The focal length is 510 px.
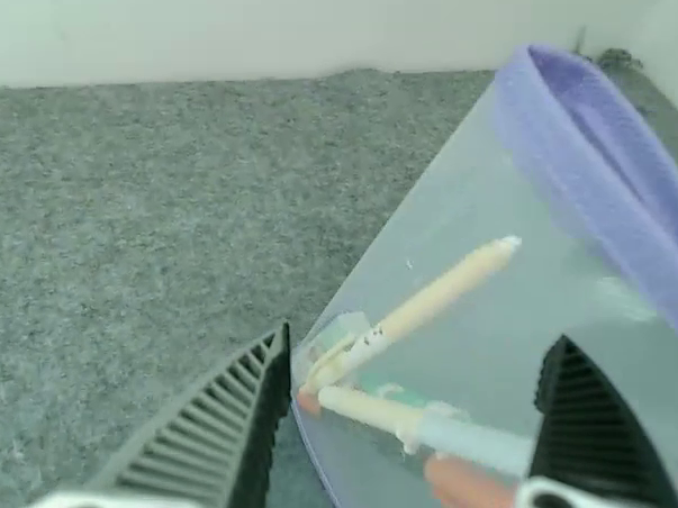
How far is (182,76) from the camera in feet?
1.46

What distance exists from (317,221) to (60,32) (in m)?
0.24

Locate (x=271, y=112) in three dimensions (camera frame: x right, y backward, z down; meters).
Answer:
(-0.059, -0.446, -0.124)

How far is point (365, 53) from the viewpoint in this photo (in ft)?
1.67

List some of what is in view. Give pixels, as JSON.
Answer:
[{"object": "pens", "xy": [423, 307]}]

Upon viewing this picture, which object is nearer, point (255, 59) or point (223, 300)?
point (223, 300)

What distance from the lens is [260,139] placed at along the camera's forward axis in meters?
0.42

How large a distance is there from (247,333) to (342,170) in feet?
0.57

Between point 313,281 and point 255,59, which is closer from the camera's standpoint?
point 313,281

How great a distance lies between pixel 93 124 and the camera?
38.6cm

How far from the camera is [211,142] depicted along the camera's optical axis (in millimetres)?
404

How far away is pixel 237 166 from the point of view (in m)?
0.39

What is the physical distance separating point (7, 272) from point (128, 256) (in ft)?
0.22

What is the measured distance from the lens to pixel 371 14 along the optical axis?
0.48 meters

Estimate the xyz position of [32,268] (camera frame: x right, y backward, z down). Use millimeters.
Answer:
(-181, -299, 8)

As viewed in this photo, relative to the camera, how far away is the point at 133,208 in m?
0.34

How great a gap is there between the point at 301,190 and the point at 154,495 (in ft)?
1.08

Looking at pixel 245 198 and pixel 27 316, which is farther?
pixel 245 198
